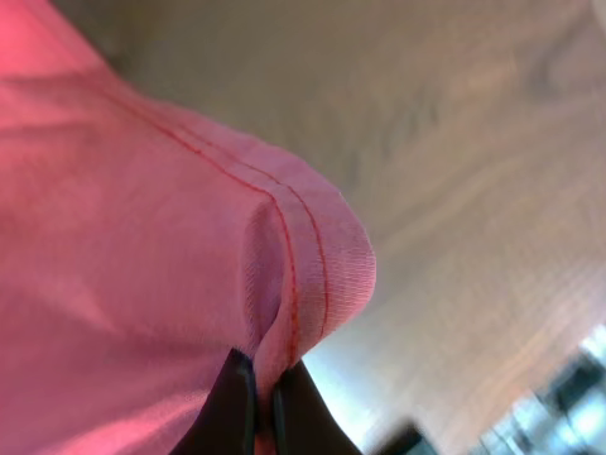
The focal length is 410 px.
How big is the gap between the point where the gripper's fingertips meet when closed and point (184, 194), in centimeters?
15.0

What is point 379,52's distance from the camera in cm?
32.5

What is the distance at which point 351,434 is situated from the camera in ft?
1.16

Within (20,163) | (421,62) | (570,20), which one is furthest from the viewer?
(570,20)

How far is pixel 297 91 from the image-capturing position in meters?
0.31

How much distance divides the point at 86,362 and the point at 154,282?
56mm

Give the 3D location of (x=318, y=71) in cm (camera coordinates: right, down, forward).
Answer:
(1.1, -11.8, 31.2)

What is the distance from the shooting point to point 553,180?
389 mm

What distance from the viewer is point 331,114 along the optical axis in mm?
318

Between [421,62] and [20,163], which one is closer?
[20,163]

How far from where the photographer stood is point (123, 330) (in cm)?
21.4

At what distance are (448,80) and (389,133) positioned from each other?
0.07m

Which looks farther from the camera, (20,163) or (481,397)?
(481,397)

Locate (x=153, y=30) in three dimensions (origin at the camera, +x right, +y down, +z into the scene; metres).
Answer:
(-0.103, -0.136, 0.272)

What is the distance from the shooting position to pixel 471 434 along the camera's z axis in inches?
15.39

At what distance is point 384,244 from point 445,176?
77 mm

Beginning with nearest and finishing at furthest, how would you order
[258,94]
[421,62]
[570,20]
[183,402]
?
[183,402], [258,94], [421,62], [570,20]

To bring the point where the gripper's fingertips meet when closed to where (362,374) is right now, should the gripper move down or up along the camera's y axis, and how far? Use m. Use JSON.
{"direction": "down", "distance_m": 0.089}

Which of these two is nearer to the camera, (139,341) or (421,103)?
(139,341)

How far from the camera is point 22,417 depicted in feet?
0.66

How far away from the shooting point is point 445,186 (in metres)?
0.35

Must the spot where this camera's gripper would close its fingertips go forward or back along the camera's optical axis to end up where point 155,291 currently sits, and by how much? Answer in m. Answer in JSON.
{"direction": "forward", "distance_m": 0.123}

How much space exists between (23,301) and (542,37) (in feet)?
1.44

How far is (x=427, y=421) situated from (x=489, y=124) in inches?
10.38

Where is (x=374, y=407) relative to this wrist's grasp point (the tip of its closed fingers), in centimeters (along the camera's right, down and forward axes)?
(7.0, 11.9, 26.2)

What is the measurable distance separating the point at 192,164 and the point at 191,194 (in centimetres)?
1.7

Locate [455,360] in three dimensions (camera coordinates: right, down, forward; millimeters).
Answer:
(133, 118, 377)
